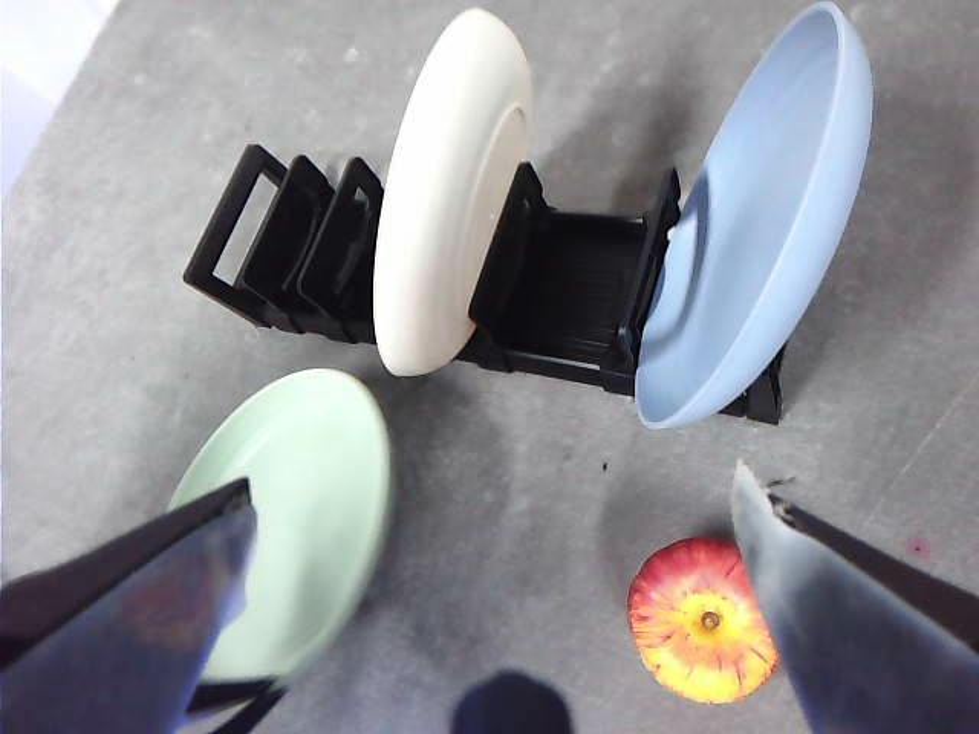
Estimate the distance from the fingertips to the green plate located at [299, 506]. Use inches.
13.7
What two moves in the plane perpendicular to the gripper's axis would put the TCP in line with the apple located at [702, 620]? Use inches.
right: 3.4, down: 5.5
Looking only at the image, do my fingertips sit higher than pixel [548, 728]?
yes
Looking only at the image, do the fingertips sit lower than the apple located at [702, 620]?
no
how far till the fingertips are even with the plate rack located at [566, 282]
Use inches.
12.9
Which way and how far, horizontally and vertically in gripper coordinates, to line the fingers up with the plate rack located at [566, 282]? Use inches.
right: 1.7, down: 1.6
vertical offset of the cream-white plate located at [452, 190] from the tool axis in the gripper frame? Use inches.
up: 1.3
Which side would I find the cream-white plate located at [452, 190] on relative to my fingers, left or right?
left
